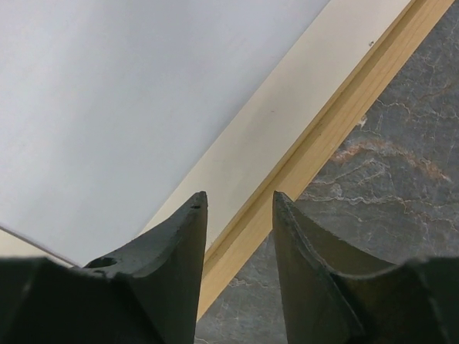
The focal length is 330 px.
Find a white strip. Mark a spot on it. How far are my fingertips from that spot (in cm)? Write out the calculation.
Where the fingertips would meet: pixel (239, 198), depth ≈ 14.9 cm
White strip: pixel (240, 159), depth ≈ 19.4 cm
Ahead = object depth - fingertip depth = 19.4 - 14.9 = 4.5 cm
Right of the fingertips ≈ 0.0 cm
Down from the fingertips ≈ -1.8 cm
Straight-line distance = sqrt(ahead^2 + right^2 + down^2) = sqrt(4.5^2 + 0.0^2 + (-1.8)^2) = 4.8 cm
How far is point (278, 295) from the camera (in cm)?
22.7
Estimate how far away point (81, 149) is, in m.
0.165
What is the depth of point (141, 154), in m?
0.175
